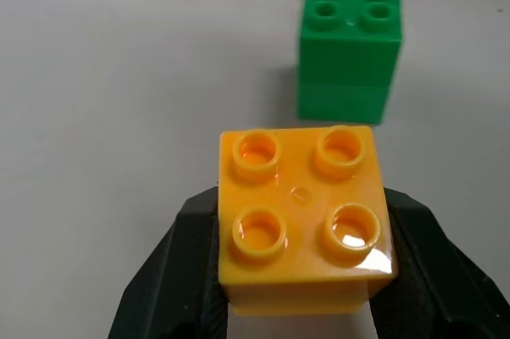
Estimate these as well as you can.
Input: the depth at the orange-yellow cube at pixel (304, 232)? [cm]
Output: Roughly 7.6 cm.
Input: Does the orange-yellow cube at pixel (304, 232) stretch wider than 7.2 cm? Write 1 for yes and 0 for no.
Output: 0
